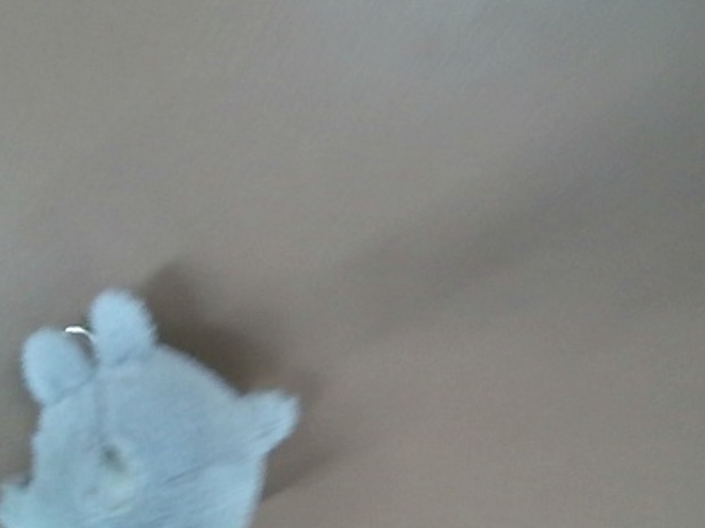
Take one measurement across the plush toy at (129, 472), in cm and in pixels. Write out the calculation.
Physical size: about 9.0 cm
Endpoints: (36, 435), (250, 520)
Apparent size = sqrt((250 - 36)^2 + (520 - 435)^2) = 230 px
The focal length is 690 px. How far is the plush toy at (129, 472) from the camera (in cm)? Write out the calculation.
Depth = focal length * physical size / apparent size = 690 * 9.0 / 230 = 27.0 cm
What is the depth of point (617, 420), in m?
0.307
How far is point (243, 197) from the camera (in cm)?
27.2
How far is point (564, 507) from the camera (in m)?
0.315
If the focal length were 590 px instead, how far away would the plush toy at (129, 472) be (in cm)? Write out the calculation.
Depth = focal length * physical size / apparent size = 590 * 9.0 / 230 = 23.1 cm
